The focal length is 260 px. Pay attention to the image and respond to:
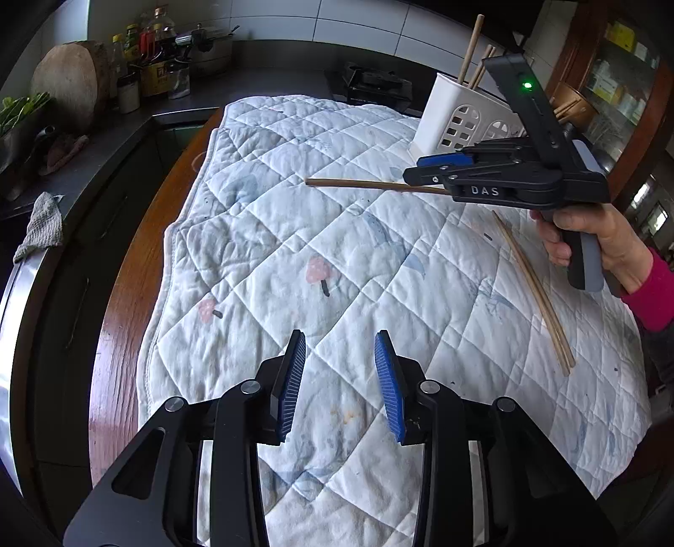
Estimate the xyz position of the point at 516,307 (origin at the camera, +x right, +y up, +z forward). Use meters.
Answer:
(0.192, -0.038, 0.235)

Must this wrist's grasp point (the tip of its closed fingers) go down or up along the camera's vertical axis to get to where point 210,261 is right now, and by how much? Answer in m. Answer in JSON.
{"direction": "up", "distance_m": 0.043}

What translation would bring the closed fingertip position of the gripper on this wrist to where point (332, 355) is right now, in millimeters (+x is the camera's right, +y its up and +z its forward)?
(-5, -23, 45)

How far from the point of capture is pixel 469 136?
0.30 meters

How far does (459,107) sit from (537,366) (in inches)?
12.82

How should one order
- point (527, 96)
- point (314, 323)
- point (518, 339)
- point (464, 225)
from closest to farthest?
point (527, 96) < point (314, 323) < point (518, 339) < point (464, 225)

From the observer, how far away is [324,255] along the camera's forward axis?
22.6 centimetres

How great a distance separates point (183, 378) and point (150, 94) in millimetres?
768

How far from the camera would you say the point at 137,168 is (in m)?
0.41

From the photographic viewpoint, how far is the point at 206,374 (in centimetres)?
14.8

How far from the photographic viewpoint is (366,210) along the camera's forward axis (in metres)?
0.27

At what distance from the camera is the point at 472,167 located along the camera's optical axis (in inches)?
6.69

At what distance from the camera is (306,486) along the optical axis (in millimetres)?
119

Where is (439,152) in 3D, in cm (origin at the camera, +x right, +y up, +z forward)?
(14.5, 17.6, 33.3)

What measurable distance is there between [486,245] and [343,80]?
0.76 metres

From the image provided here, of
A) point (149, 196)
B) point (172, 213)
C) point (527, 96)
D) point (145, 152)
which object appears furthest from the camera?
point (149, 196)

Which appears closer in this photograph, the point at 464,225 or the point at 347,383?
the point at 347,383

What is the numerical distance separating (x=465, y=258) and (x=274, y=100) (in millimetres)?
455

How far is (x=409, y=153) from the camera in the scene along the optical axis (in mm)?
376

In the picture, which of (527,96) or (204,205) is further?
(204,205)

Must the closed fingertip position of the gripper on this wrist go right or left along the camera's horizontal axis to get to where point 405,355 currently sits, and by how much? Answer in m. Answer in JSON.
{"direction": "right", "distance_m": 0.049}

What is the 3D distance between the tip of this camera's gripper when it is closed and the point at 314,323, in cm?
5.9

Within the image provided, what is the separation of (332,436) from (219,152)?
0.34 m

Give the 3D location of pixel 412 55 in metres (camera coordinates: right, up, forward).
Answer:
(0.300, 0.906, 0.769)

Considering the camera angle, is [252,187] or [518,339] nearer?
[518,339]

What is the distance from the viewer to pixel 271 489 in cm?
11.3

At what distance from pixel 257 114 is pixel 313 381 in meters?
0.43
